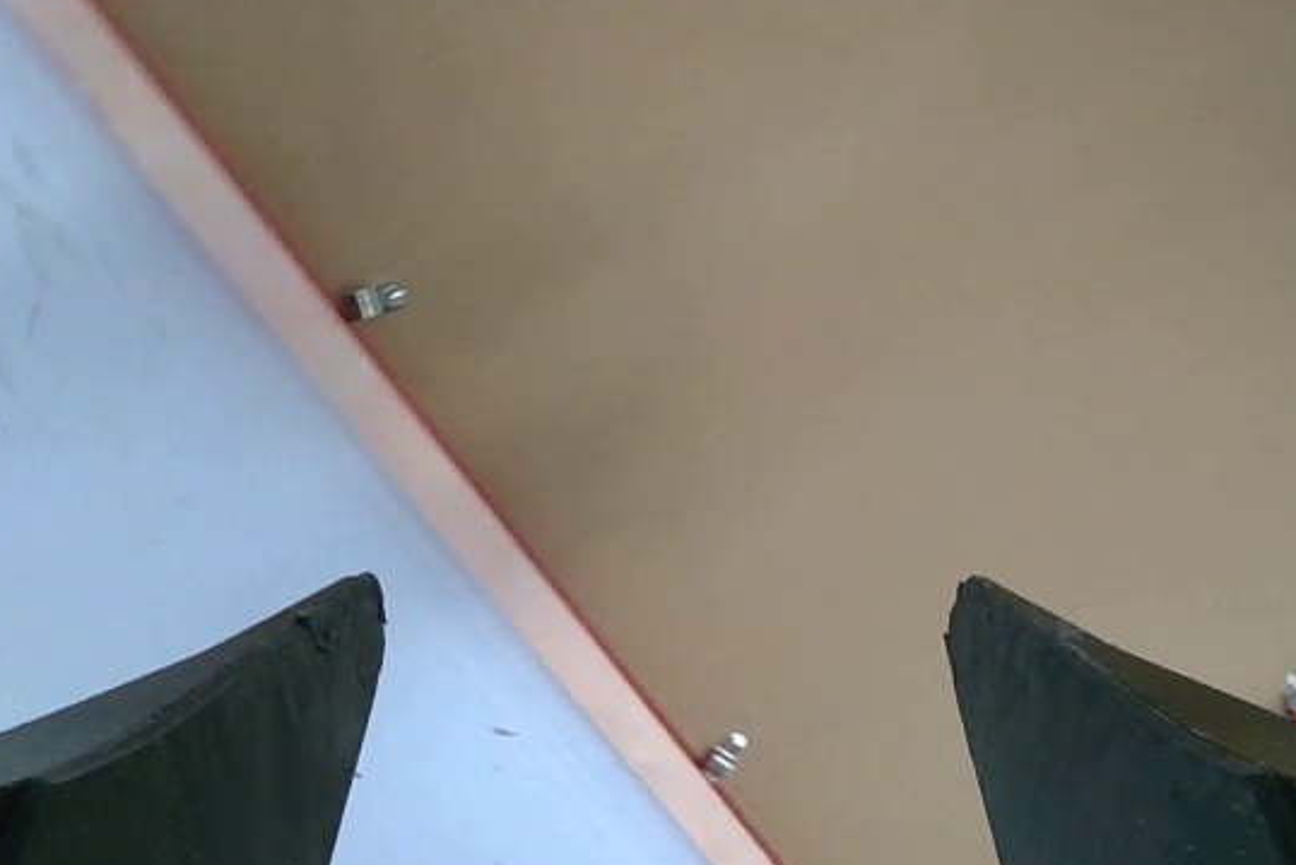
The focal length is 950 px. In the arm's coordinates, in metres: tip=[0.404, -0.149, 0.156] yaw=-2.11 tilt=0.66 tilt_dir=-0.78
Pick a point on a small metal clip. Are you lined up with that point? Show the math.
Small metal clip: at (723, 760)
Where the gripper would land if lowered vertically: (587, 436)
Offset right in the picture ≈ 0.043 m
Offset up in the picture ≈ -0.112 m
Picture right, in the arm's axes = (cos(yaw), sin(yaw)) = (cos(-2.11), sin(-2.11)) = (-0.513, -0.858)
Picture up, in the arm's axes = (-sin(yaw), cos(yaw)) = (0.858, -0.513)
Move = offset right · picture right + offset up · picture up = 0.043 · (-0.513, -0.858) + (-0.112) · (0.858, -0.513) = (-0.118, 0.021) m
Target = tip + move = (0.404, -0.149) + (-0.118, 0.021) = (0.286, -0.128) m
Length of the move = √((-0.118)² + 0.021²) = 0.120 m
Lined up (within 0.02 m)? 0.120 ≥ 0.02, so no
